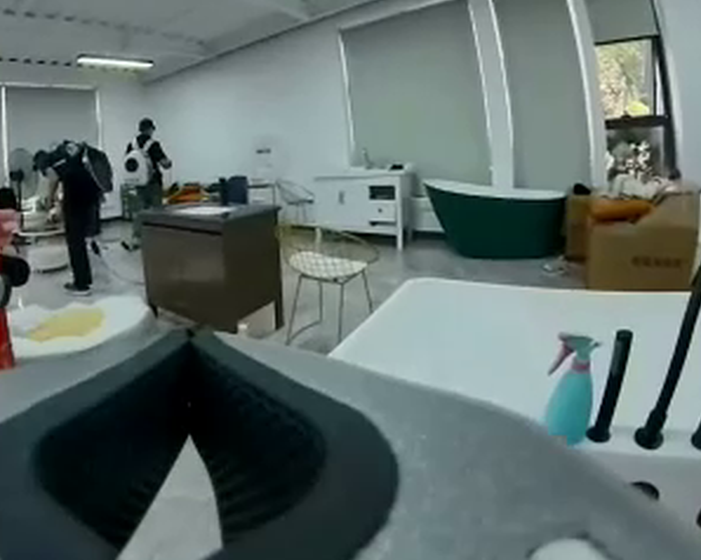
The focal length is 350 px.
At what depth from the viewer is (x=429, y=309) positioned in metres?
1.361

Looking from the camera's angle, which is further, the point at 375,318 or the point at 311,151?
the point at 311,151

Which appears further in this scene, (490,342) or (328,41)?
(328,41)

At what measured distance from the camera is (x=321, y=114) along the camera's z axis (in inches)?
159.71

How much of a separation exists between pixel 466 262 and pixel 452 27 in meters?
2.341

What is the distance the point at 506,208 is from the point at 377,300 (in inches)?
52.95

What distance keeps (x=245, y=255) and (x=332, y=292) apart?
1060 mm

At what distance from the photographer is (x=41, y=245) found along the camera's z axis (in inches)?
131.15

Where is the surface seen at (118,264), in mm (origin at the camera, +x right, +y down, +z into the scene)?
(-2150, -36, 2955)

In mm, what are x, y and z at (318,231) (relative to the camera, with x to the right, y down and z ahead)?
(-328, -513, 3969)

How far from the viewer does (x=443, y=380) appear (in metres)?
1.400

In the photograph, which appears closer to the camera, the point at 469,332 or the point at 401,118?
the point at 469,332

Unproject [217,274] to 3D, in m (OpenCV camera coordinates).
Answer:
(-0.644, -0.008, 1.728)

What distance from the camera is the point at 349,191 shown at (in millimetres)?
3776

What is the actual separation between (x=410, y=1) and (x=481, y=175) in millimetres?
1973

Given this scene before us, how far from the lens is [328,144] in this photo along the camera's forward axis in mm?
4155

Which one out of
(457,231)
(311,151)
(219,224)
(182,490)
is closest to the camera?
(182,490)

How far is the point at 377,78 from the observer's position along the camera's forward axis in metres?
3.751

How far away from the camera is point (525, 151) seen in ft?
11.515

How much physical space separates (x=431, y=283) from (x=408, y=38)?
3.299 metres

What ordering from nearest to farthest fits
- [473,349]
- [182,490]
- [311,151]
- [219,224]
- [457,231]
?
[182,490], [473,349], [219,224], [457,231], [311,151]

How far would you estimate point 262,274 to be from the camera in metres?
1.953

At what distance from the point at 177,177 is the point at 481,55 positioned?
15.064 feet
